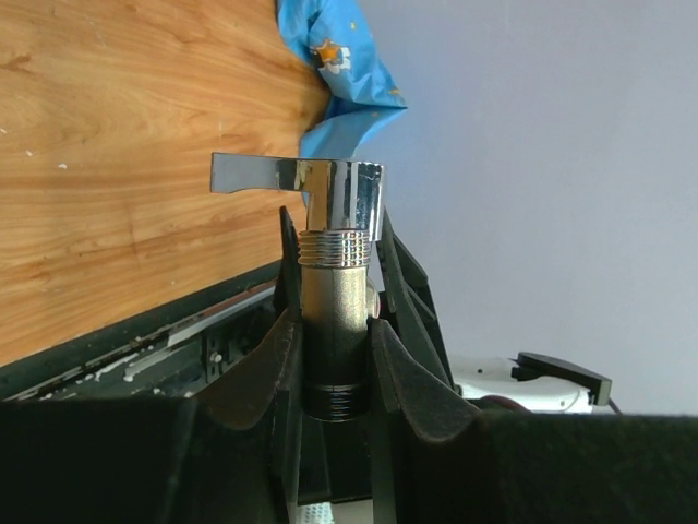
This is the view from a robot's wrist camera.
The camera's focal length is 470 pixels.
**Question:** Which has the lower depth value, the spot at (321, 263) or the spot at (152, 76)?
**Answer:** spot at (321, 263)

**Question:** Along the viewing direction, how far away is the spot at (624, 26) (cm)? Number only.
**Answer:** 65.1

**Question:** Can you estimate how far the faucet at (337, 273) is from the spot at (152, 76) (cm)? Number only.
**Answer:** 36.5

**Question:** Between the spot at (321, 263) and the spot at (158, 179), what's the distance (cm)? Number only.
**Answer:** 35.9

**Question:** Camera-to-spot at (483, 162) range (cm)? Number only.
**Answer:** 75.8

